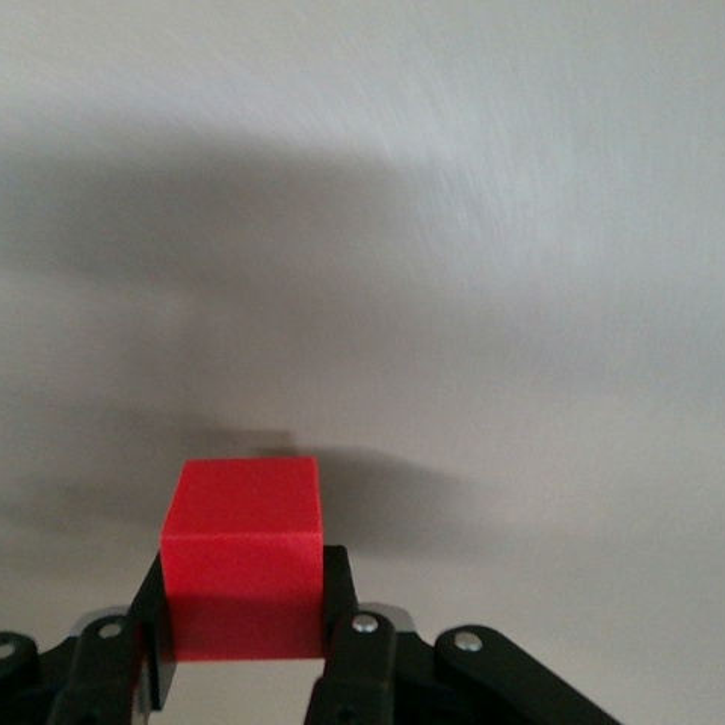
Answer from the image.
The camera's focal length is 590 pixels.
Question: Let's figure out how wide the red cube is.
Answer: 3.4 cm

